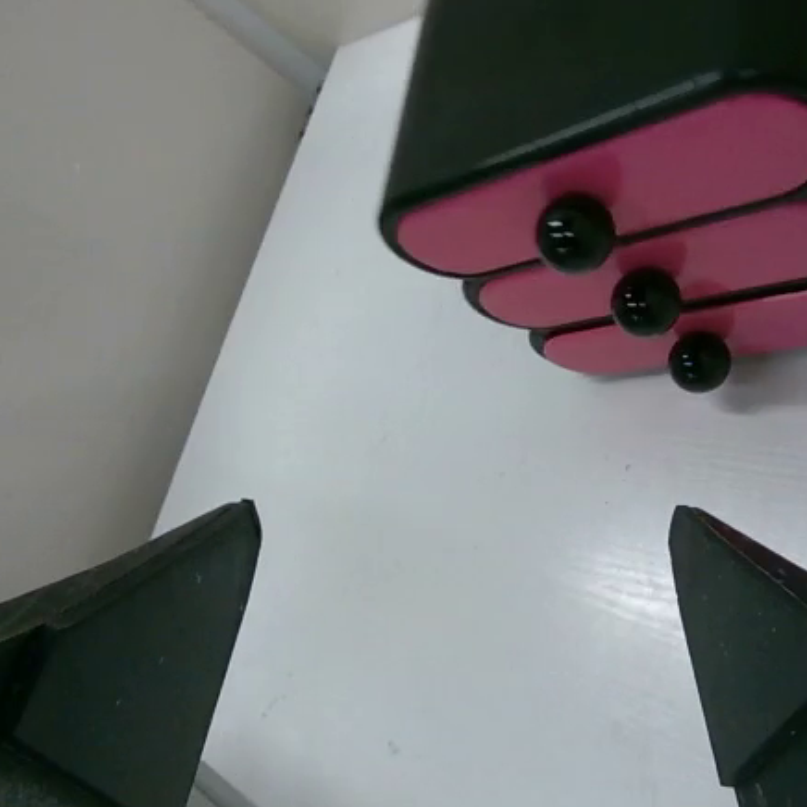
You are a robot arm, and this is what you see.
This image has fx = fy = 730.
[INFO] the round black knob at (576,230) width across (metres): 0.03
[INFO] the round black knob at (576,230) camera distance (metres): 0.25
